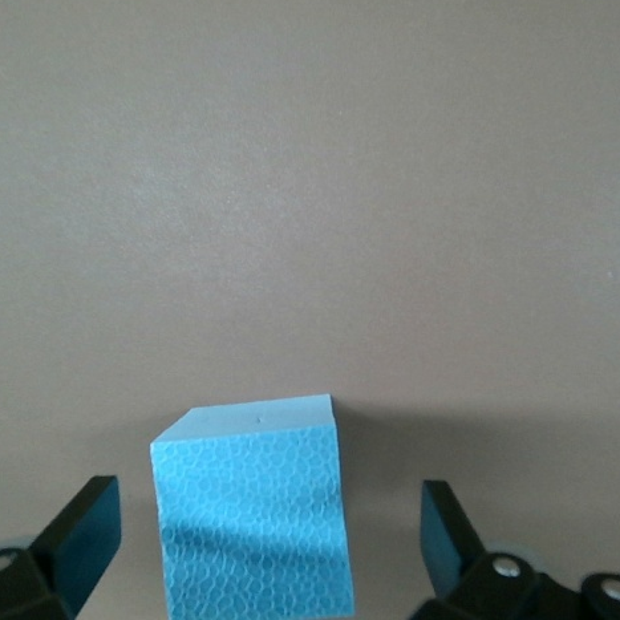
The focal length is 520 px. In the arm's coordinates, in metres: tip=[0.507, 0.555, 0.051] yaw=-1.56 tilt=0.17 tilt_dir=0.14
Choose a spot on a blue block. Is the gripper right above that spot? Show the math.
Blue block: at (255, 507)
Spot straight below the gripper: (274, 490)
Error right in the picture ≈ -0.005 m
Error up in the picture ≈ -0.001 m
Picture right, in the arm's axes = (cos(yaw), sin(yaw)) = (cos(-1.56), sin(-1.56)) = (0.011, -1.000)
Picture up, in the arm's axes = (-sin(yaw), cos(yaw)) = (1.000, 0.011)
Move = error right · picture right + error up · picture up = -0.005 · (0.011, -1.000) + (-0.001) · (1.000, 0.011) = (-0.001, 0.005) m
Target = tip + move = (0.507, 0.555) + (-0.001, 0.005) = (0.506, 0.560) m
Distance to move = √((-0.001)² + 0.005²) = 0.005 m
Lined up (within 0.02 m)? 0.005 < 0.02, so yes
